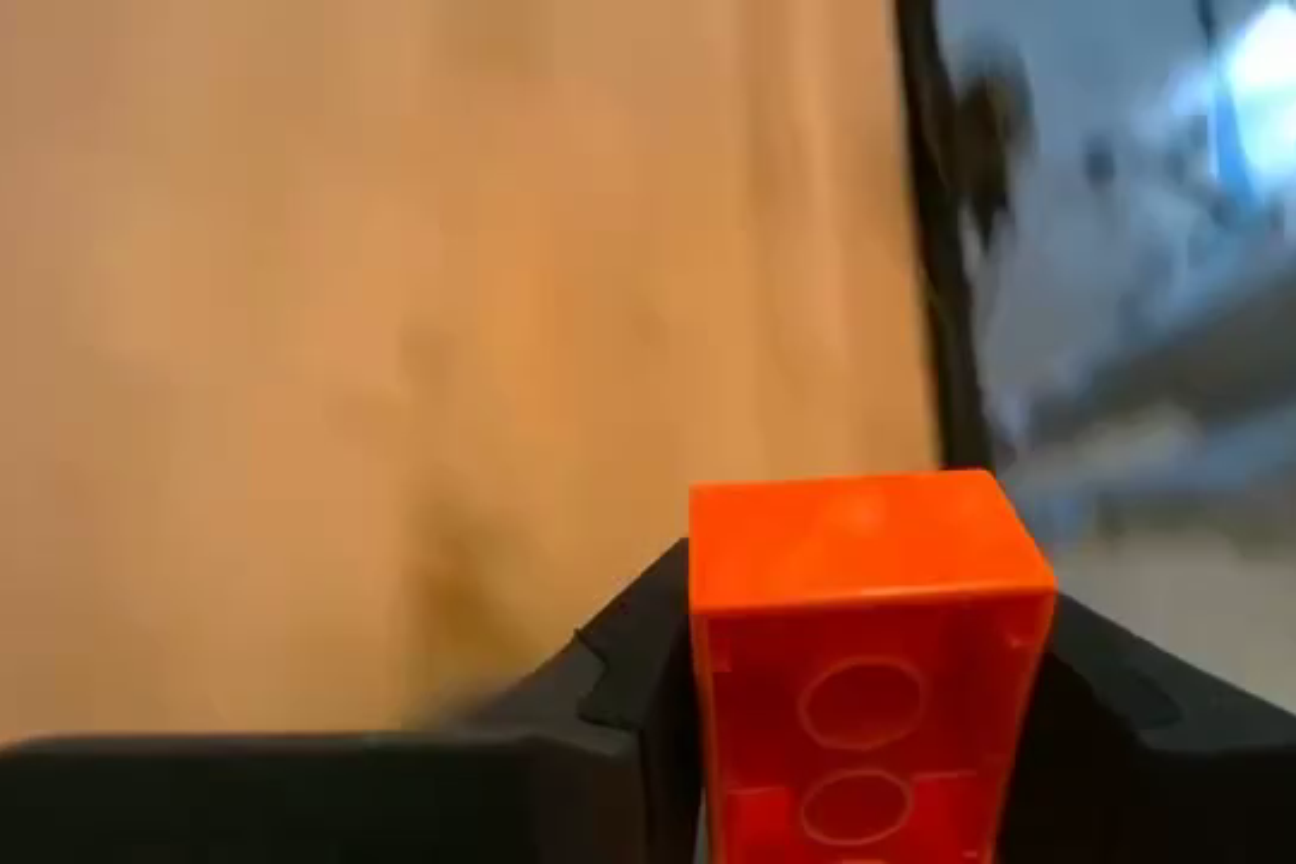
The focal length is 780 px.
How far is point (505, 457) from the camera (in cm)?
30.6
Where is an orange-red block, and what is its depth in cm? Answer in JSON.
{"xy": [872, 586], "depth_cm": 6.9}
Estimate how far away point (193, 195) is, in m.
0.279
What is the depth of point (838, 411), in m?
0.391
